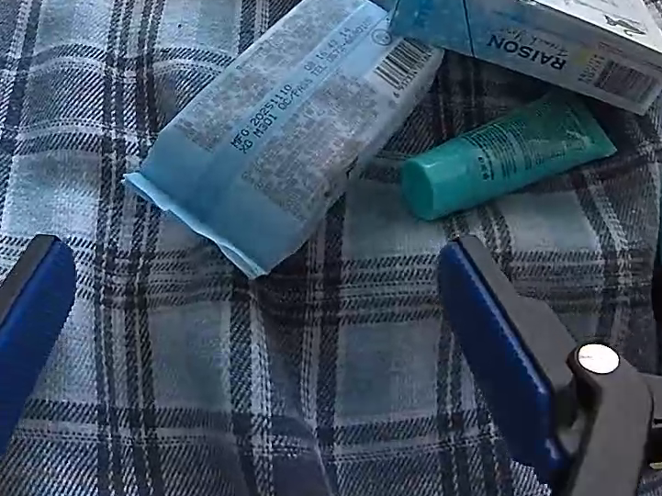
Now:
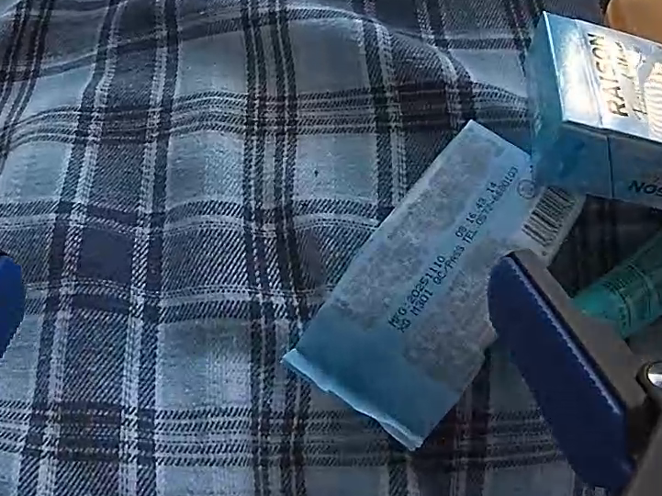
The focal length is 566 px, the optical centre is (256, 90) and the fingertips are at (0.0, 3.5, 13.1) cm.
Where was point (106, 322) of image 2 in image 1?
out of view
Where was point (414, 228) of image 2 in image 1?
[264, 61]
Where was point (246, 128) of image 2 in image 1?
out of view
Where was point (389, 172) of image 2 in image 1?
[251, 30]
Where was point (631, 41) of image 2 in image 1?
out of view
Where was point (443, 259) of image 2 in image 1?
[289, 88]
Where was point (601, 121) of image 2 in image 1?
out of view
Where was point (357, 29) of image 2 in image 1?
out of view
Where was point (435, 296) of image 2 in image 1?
[279, 120]
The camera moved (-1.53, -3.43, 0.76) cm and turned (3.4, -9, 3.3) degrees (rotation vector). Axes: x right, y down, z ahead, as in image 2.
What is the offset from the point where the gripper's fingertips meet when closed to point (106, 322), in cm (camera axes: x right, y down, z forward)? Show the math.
In image 1: out of view, so can't triangulate
Estimated depth ≈ 13.8 cm
Right of the camera ≈ -4.0 cm
Down from the camera ≈ 6.2 cm
From the fingertips = (right, down, depth) − fingertips = (-4.0, 6.2, 13.8) − (0.0, 3.5, 13.1) = (-4.0, 2.7, 0.7) cm
Would the fingertips close on that exact spot? no
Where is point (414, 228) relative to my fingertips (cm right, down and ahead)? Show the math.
In image 1: (264, 61)
Lens distortion: small
Without the rotation = (264, 61) rotated by (-3.4, 9, -3.3) degrees = (353, 91)
Disparity in y = 91 − 228 = -137 px
Pixels from centre = 91 − 90 = 1 px
Depth = (focal length × move down − pixels from centre × move ahead) / disparity = (566 × (-3.43) − 1 × 0.76) / (-137) = (-1941.38 − 0.76) / (-137) = -1942.14 / (-137) = 14.2 cm
Right of the camera ≈ 4.2 cm
Down from the camera ≈ 3.6 cm
From the fingertips = (right, down, depth) − fingertips = (4.2, 3.6, 14.2) − (0.0, 3.5, 13.1) = (4.2, 0.1, 1.1) cm
Would the fingertips close on that exact spot? maybe
